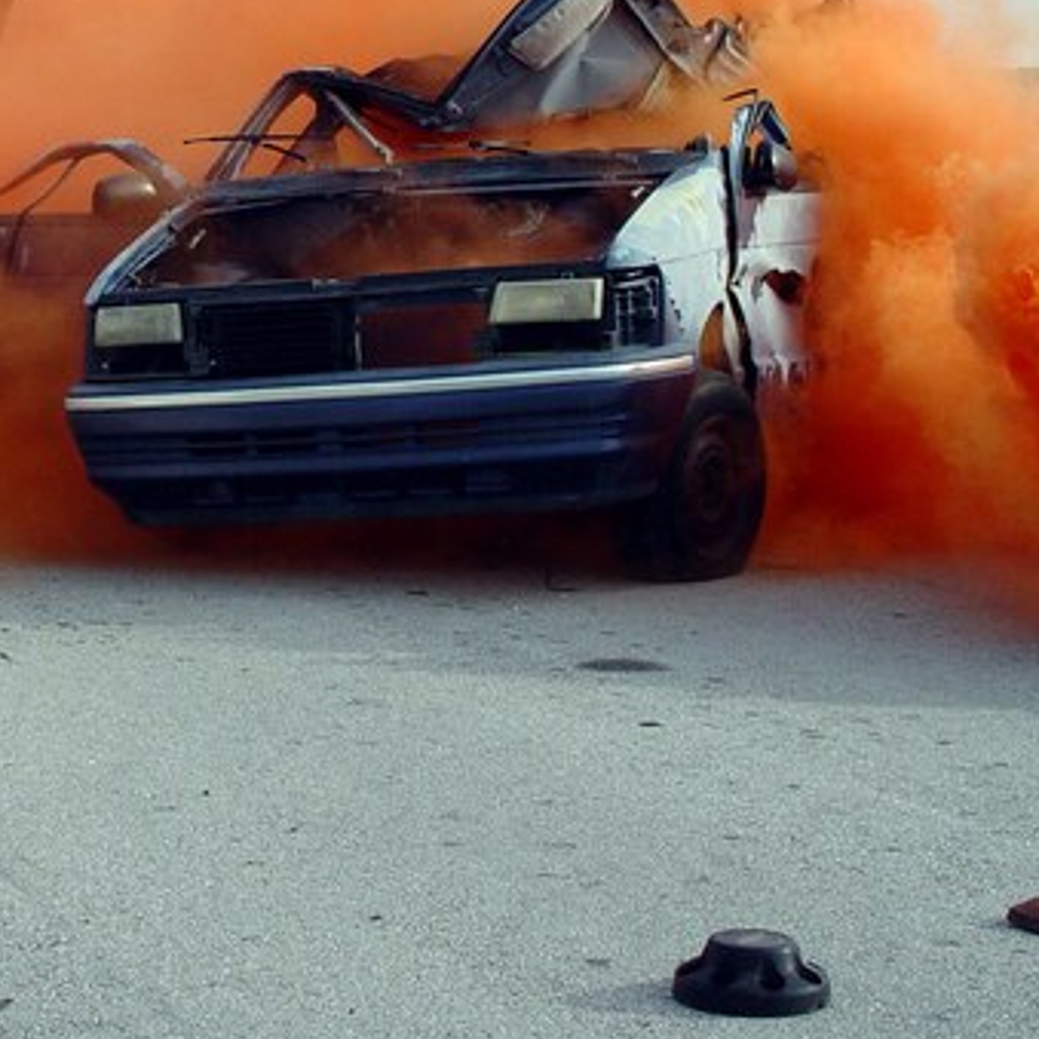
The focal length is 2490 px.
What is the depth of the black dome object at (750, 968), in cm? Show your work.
Endpoints: (669, 986), (830, 986)
Real size ≈ 26.3 cm
Apparent size = 830 - 669 = 161 px
Depth = focal length * real size / apparent size = 2490 * 26.3 / 161 = 406.8 cm
